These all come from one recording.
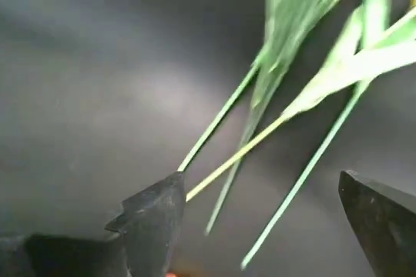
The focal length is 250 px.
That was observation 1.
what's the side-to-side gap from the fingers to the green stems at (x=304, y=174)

Right 3.9 cm.

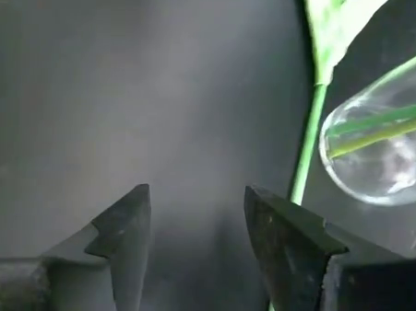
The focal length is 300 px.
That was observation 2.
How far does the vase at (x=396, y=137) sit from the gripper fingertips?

8.5 cm.

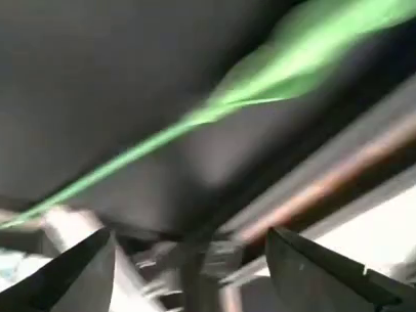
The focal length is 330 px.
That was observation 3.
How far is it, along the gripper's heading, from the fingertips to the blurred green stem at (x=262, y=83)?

3.3 cm.

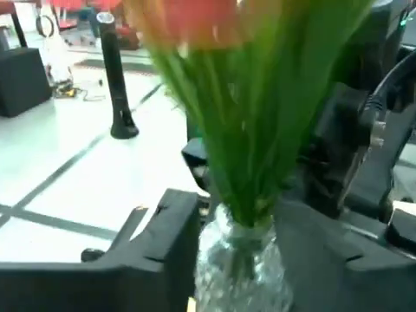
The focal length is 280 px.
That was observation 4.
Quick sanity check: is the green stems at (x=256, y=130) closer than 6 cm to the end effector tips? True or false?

True.

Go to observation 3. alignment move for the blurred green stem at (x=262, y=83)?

Right 2.6 cm; up 4.8 cm.

